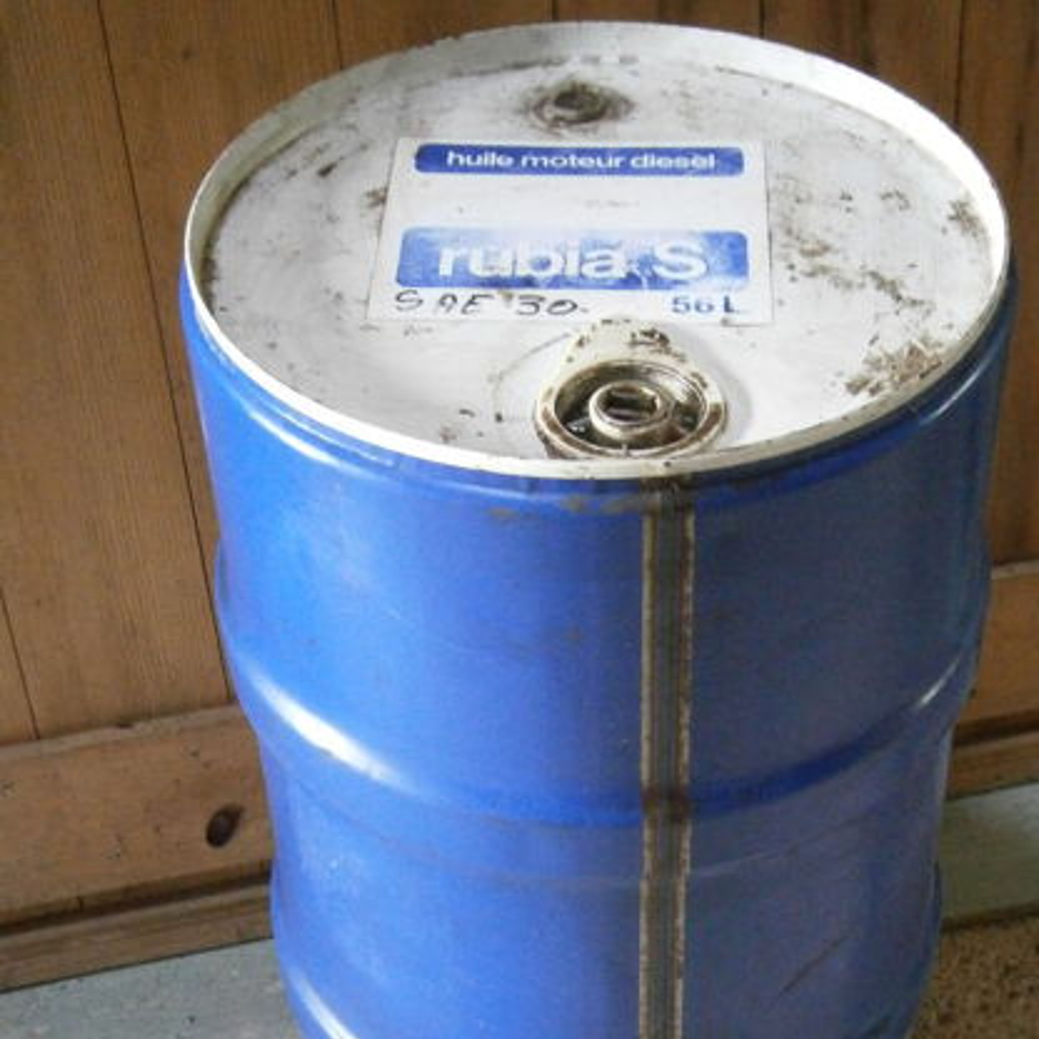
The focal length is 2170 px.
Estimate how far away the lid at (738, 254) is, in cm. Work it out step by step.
Edges: (181, 249), (1008, 249)
Physical size ≈ 37.8 cm
Apparent size = 1008 - 181 = 827 px
Distance = focal length × physical size / apparent size = 2170 × 37.8 / 827 = 99.2 cm
